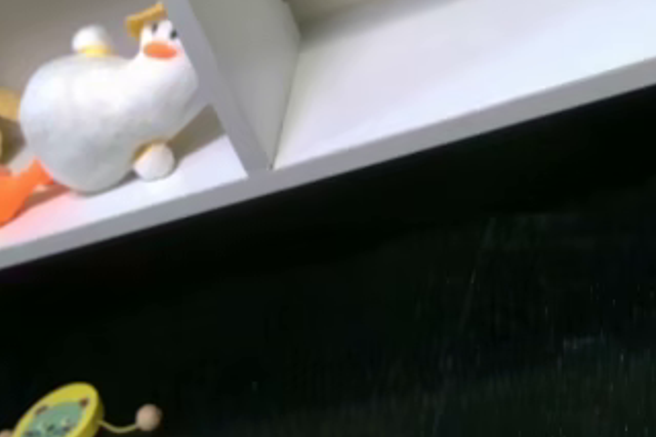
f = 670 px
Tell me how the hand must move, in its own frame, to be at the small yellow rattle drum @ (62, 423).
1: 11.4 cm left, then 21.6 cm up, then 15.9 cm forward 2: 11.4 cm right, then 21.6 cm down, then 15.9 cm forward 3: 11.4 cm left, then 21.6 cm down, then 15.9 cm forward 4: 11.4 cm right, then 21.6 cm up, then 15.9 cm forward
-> 3
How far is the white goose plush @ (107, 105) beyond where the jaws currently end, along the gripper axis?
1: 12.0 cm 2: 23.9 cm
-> 2
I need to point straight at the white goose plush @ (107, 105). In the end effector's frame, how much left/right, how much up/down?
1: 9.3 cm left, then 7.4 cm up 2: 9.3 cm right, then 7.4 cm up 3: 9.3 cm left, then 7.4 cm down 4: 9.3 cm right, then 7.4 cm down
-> 3
